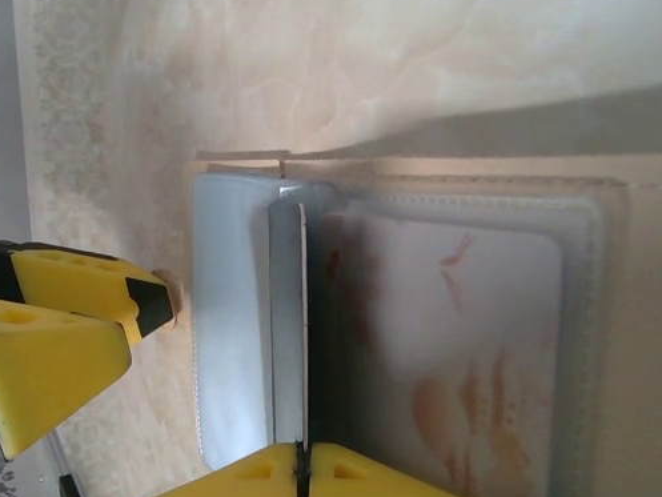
How far does the camera sit from the spot at pixel [240, 495]? 7 cm
The spot at pixel [389, 247] — depth? 10 cm
Estimate depth: the spot at pixel [648, 352]. 7 cm
